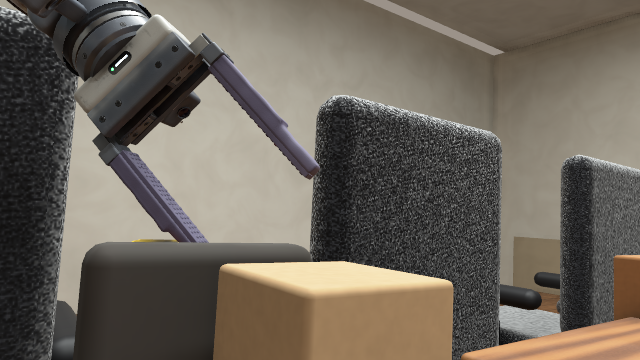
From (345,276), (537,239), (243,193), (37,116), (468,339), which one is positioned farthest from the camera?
(537,239)

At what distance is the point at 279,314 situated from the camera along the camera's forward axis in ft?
0.478

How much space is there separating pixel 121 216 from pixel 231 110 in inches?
53.64

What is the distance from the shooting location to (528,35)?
5.960m

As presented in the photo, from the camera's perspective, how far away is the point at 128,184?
0.297 metres

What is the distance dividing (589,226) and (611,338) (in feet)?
3.546

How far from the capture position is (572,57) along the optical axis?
5.760 m

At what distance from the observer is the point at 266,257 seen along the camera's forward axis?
239 mm

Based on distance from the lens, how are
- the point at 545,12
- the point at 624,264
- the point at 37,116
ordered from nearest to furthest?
the point at 624,264 < the point at 37,116 < the point at 545,12

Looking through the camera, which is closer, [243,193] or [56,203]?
[56,203]

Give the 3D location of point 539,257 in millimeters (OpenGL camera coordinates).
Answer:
(2897, -1023, -5859)

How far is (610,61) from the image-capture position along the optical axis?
5.386 meters

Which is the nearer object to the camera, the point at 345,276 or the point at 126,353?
the point at 345,276

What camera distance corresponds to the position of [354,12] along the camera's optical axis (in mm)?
5129

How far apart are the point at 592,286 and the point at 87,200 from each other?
340.2cm

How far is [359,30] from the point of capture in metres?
5.163

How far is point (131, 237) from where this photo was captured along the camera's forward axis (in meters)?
3.636

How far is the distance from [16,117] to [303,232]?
4.184 m

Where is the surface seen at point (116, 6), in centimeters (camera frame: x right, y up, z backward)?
(-13.6, 11.6, -29.6)

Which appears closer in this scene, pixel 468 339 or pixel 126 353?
pixel 126 353

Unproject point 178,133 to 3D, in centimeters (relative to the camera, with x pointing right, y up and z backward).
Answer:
(-124.0, 40.8, -389.2)

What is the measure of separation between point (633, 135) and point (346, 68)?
3398 mm

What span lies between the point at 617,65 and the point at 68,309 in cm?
626.2
